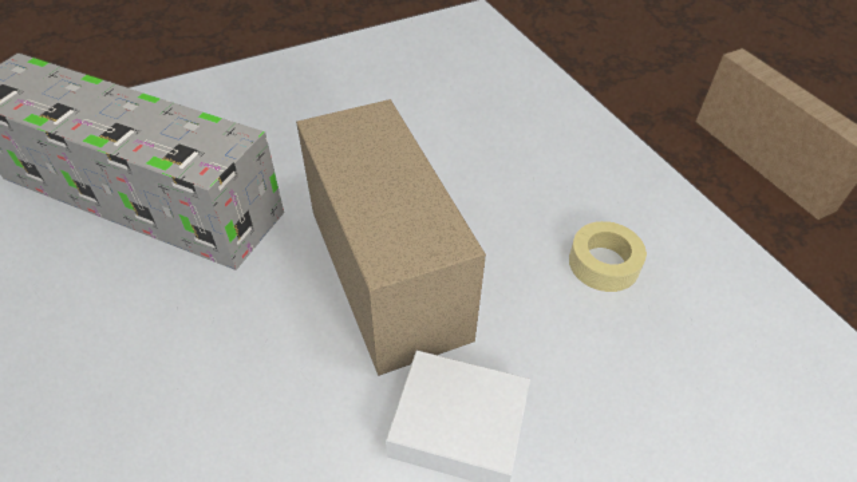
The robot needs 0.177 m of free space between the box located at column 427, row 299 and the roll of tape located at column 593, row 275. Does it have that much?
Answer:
No.
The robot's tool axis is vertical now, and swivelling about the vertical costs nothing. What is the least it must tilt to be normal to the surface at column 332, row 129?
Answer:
About 0°.
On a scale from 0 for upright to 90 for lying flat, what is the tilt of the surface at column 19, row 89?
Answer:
About 90°.
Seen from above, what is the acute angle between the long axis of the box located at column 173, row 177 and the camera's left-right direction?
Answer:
About 24°.
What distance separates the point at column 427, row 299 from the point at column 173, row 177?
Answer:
About 0.188 m.
